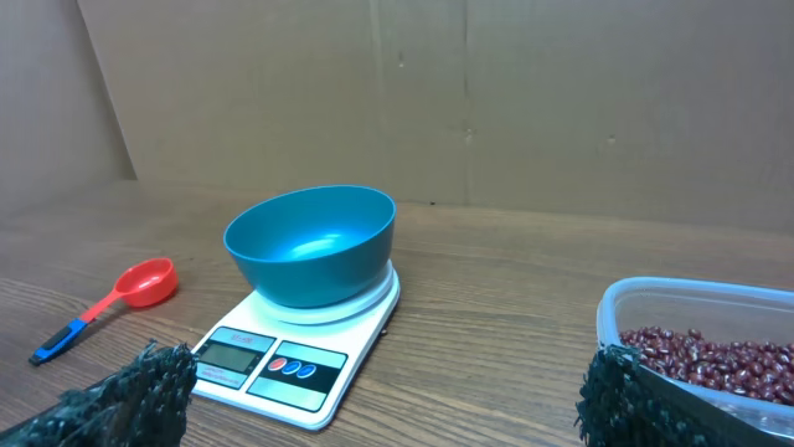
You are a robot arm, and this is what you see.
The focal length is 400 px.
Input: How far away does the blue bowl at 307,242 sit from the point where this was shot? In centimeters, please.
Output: 47.0cm
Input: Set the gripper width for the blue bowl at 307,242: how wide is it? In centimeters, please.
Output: 13.8cm
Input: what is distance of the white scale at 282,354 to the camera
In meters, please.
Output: 0.347m
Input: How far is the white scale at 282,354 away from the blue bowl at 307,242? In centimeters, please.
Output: 15.2cm
